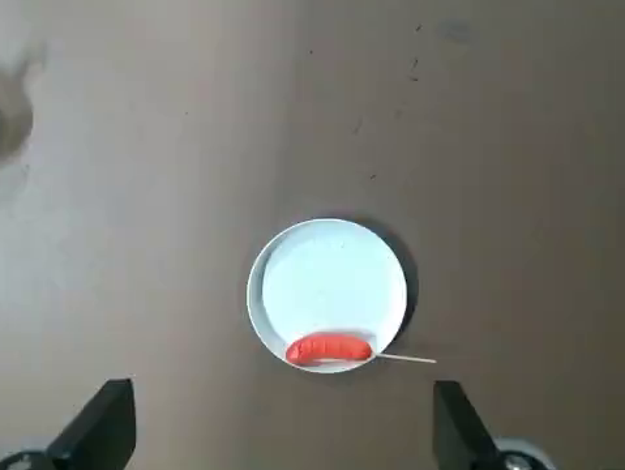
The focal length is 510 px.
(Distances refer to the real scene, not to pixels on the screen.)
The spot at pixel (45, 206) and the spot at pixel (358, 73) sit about 395 millimetres from each other.
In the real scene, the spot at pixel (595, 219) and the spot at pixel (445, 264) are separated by 182 millimetres, point to point.
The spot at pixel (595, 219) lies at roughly 586 millimetres from the camera.
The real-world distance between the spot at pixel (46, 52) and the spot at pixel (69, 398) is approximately 413 millimetres.
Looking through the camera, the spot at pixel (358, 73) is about 560 millimetres away.
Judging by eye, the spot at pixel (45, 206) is 589 millimetres from the camera.
